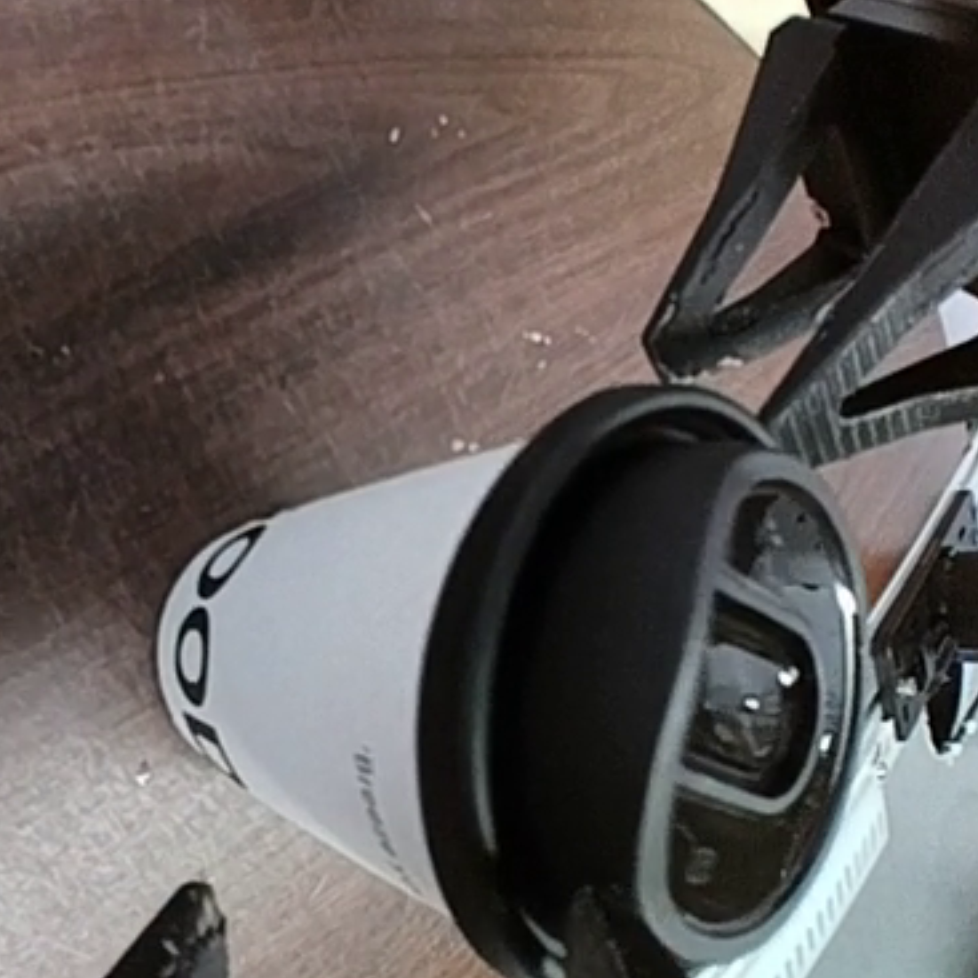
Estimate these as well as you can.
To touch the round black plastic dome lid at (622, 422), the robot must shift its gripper 1.1in right, 1.8in up and 1.6in forward.
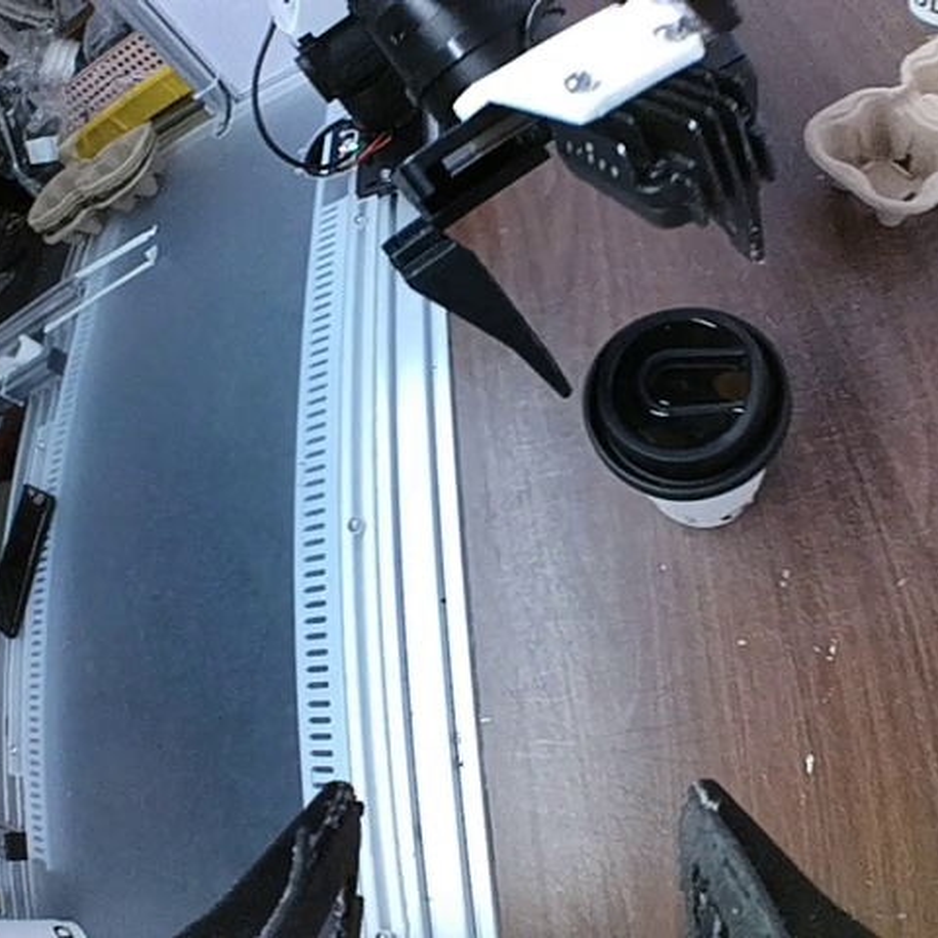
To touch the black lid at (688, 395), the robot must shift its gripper 2.8in right, 0.3in up and 7.4in forward.
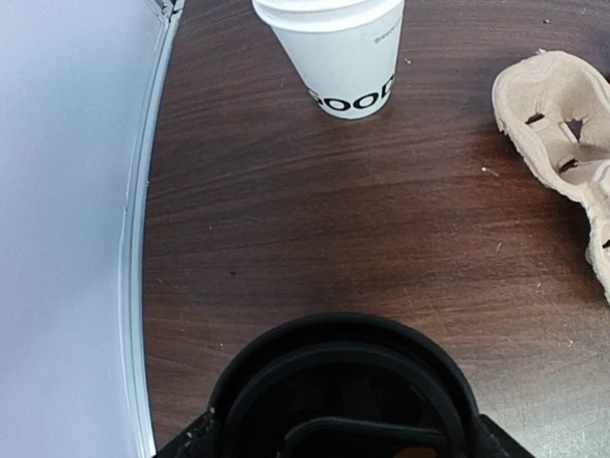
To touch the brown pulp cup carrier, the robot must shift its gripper 7.5in right, 3.3in up and 7.7in forward.
